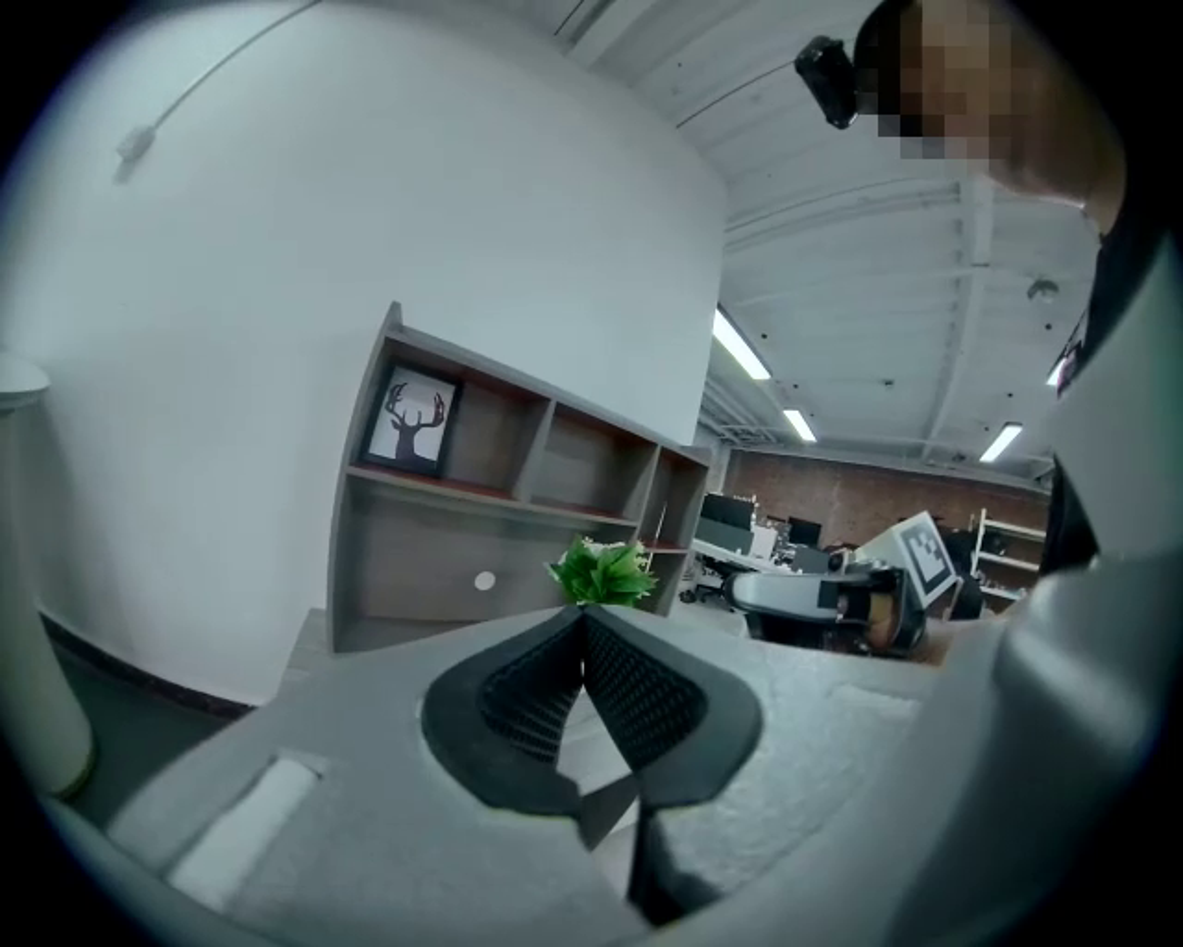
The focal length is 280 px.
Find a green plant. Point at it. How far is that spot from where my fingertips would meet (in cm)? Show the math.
Where the fingertips would meet: at (609, 598), depth ~ 11.0 cm
Green plant: at (601, 570), depth ~ 42.3 cm
Forward = object depth - fingertip depth = 42.3 - 11.0 = 31.3 cm
Right of the fingertips ~ 1.0 cm
Down from the fingertips ~ 10.5 cm
Straight-line distance = sqrt(forward**2 + right**2 + down**2) = sqrt(31.3**2 + 1.0**2 + 10.5**2) = 33.0 cm
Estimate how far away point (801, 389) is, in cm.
313.6
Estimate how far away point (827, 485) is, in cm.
406.3
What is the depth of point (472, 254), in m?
0.509
